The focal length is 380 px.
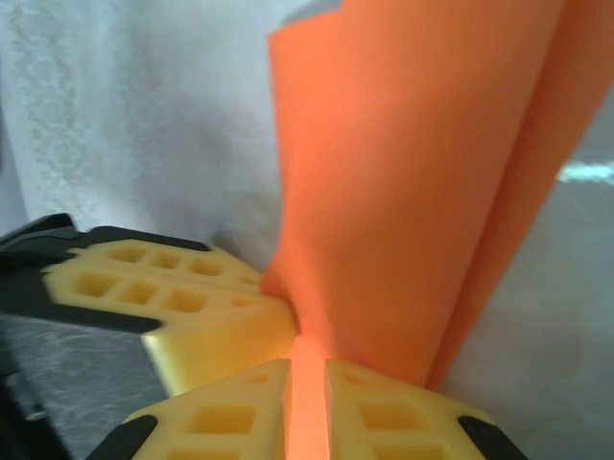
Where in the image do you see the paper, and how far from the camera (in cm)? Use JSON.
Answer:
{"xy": [403, 192], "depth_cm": 7.3}

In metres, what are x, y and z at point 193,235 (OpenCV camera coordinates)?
(-0.046, 0.001, 0.152)

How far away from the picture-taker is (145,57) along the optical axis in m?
0.15

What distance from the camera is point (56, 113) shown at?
277 millimetres

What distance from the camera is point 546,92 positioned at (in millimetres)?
55

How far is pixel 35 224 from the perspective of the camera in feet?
0.41

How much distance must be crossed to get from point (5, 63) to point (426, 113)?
1.605 feet

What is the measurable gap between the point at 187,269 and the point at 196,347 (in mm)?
31

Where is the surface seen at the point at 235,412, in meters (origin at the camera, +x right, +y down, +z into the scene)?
(-0.013, 0.033, 0.070)

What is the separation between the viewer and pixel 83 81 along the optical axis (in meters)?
0.22

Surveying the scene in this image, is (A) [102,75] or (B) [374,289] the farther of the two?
(A) [102,75]

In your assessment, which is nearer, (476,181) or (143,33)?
(476,181)

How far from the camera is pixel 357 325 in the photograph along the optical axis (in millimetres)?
89

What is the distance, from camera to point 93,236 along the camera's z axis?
0.12 m

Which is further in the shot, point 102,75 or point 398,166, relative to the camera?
point 102,75

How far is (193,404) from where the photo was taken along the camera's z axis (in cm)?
6.8

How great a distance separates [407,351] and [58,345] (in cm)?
7.5

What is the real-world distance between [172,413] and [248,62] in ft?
0.29
